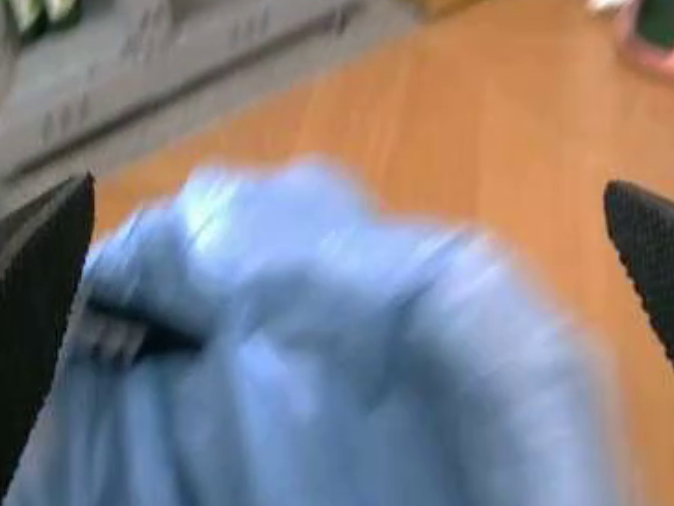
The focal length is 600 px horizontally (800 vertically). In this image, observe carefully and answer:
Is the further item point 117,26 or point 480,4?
point 480,4

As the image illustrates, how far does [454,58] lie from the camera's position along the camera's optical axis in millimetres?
1059

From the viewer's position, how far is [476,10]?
1157mm

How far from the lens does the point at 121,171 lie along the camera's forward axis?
925 mm

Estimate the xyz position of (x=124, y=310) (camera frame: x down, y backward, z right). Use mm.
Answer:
(17, -235, -86)

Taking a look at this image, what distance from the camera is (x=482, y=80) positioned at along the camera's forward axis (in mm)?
1009

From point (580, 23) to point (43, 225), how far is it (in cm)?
116.0

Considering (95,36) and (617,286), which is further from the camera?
(95,36)

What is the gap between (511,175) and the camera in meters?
0.859

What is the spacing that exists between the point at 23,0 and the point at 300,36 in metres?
0.501

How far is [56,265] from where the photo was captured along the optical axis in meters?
0.095

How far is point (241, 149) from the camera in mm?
942

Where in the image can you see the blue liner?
[312,479]

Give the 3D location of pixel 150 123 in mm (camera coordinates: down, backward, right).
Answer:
(-169, -1001, -326)

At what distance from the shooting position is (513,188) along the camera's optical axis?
2.773ft

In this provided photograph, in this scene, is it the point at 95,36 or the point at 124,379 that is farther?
the point at 95,36

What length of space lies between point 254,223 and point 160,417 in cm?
8.6

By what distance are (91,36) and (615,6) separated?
94.4 cm
